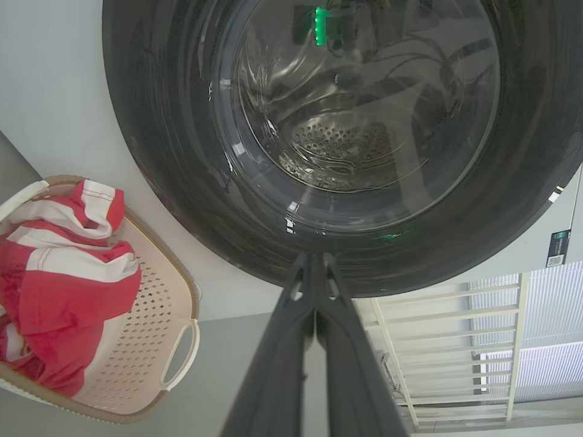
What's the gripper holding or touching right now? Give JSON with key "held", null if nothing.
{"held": null}

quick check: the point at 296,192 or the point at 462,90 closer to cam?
the point at 462,90

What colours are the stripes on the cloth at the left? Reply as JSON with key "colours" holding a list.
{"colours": ["red", "white"]}

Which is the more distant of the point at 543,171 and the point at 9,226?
the point at 9,226

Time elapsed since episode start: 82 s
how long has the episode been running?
82 seconds

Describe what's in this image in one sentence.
A gripper points towards the round, dark-rimmed glass door of a white washing machine, with a laundry basket of striped cloth to the left and a pale rack at the lower right.

